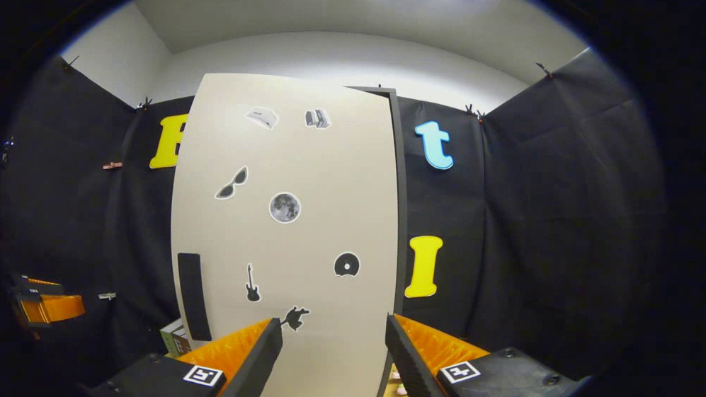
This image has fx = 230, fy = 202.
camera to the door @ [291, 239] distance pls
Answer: about 312 millimeters
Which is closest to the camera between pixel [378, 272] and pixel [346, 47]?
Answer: pixel [378, 272]
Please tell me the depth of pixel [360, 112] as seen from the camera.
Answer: about 391 millimeters
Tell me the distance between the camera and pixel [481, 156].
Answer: about 1088 millimeters
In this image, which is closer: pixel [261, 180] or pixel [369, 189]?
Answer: pixel [261, 180]
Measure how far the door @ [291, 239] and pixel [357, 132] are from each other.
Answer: about 230 millimeters
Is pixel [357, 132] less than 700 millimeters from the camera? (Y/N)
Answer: Y
